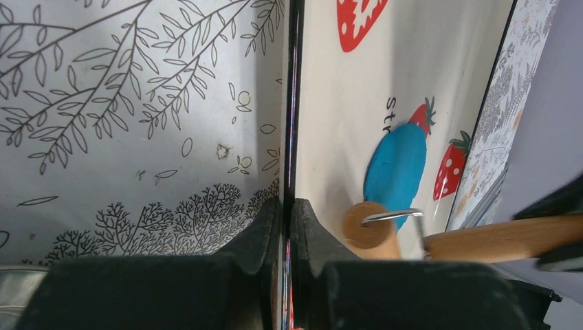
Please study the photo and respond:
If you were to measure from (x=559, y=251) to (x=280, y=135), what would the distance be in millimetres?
172

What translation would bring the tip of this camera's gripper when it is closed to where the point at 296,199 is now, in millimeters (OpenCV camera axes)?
(4, -5, -13)

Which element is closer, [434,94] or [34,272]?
[34,272]

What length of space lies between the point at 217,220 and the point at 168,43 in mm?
74

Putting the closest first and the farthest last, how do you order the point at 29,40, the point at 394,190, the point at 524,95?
the point at 29,40, the point at 394,190, the point at 524,95

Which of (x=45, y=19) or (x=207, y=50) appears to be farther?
(x=207, y=50)

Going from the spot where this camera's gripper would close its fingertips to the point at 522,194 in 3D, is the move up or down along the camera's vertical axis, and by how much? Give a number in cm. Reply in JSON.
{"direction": "down", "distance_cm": 3.9}

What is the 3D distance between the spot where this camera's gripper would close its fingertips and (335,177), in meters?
0.042

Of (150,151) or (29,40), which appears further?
(150,151)

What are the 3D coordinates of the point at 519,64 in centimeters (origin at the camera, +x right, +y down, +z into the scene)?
(31.3, -14.4, 40.5)

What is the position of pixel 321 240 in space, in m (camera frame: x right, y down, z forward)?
(0.008, 0.022, 0.088)

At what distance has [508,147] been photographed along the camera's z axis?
0.561 metres

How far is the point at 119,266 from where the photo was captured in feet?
0.106

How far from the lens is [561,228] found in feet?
0.559

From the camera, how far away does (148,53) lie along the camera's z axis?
91 millimetres

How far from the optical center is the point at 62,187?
3.45 inches

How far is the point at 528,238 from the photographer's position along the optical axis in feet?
0.573

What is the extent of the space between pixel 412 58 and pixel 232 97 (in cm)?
14.1

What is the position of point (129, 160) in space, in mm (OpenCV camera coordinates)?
(-55, -3, 98)

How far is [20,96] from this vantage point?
7.5 centimetres

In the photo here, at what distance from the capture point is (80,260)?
33 millimetres

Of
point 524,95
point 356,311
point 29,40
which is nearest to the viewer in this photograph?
point 356,311

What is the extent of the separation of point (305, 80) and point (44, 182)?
0.103m

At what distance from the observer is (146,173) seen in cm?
10.4

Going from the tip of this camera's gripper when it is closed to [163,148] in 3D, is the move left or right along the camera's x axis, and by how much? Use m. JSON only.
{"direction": "left", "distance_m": 0.044}

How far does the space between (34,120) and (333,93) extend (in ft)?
0.391

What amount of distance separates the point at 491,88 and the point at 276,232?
37.3 cm
